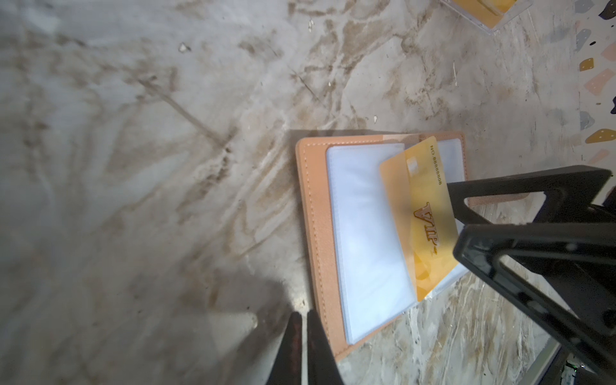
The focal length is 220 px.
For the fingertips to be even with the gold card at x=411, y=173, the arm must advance 6.1 centimeters.
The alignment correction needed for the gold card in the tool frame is 6.5 centimeters to the right and 4.3 centimeters up.
